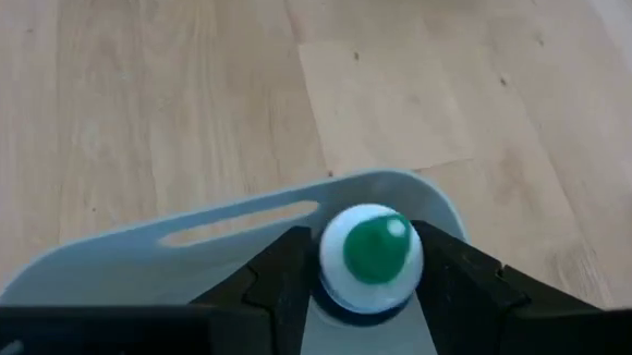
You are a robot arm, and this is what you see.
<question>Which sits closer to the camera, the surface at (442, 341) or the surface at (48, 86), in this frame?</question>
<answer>surface at (442, 341)</answer>
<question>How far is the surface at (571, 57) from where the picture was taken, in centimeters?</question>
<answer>23.9</answer>
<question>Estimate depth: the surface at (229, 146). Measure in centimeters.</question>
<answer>19.7</answer>
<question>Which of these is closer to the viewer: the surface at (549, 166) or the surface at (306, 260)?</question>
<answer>surface at (306, 260)</answer>
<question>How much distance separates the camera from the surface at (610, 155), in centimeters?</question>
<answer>21.6</answer>
